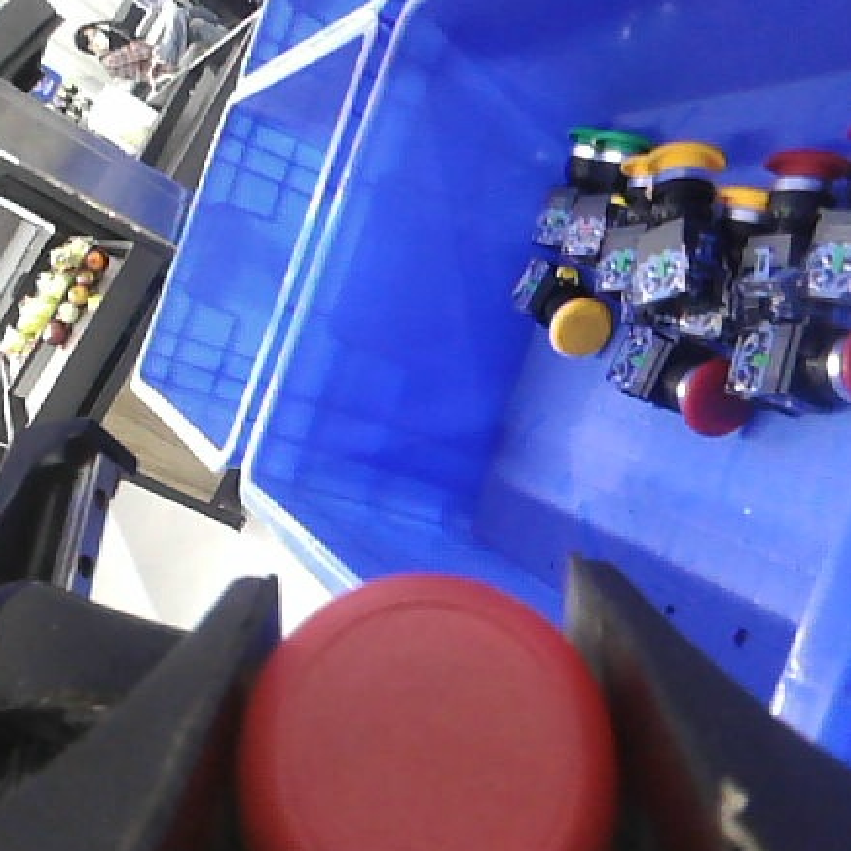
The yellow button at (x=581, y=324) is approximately 3.7cm in width.
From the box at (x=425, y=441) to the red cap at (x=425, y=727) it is 52.9cm.
